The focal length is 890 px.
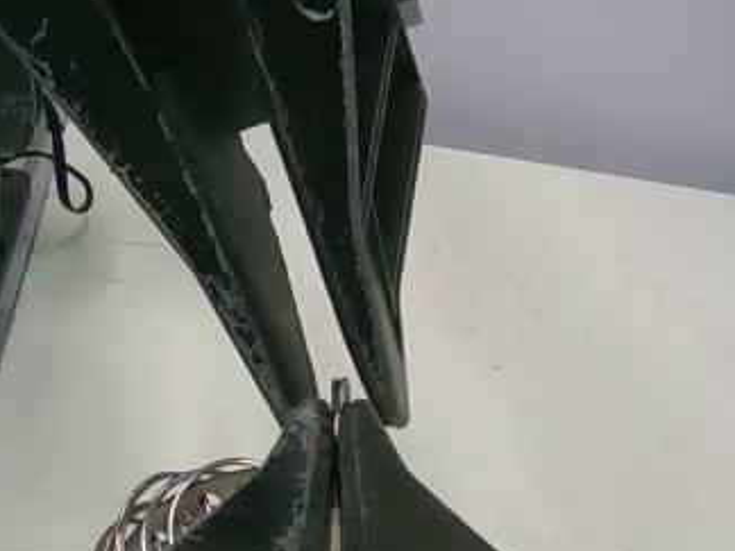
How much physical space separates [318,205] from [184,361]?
0.328 metres

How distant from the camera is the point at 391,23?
180 mm

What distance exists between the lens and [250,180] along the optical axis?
0.585ft

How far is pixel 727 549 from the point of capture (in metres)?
0.443

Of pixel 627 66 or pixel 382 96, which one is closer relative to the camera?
pixel 382 96

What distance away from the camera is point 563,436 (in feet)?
1.591

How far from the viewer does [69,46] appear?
0.454ft

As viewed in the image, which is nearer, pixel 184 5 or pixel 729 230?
pixel 184 5

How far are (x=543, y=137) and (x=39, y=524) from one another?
617 mm

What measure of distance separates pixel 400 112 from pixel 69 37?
79 millimetres

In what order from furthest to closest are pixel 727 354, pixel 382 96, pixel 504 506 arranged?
pixel 727 354 → pixel 504 506 → pixel 382 96

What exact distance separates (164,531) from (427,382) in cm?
18.7

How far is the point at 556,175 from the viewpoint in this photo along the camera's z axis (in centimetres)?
77.7

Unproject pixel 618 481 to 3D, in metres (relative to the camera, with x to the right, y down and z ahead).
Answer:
(0.132, 0.109, 0.465)

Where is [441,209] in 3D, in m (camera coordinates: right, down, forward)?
(0.055, -0.049, 0.672)

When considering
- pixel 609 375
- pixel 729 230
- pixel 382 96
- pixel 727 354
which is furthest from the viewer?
pixel 729 230

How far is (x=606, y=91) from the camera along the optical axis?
32.46 inches

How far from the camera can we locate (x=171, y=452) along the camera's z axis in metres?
0.406

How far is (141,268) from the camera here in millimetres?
519

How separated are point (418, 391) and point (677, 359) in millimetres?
196

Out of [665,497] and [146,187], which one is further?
[665,497]

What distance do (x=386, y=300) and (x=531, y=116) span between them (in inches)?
27.17

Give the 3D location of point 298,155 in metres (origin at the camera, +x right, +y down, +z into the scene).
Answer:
(-0.012, -0.020, 0.147)
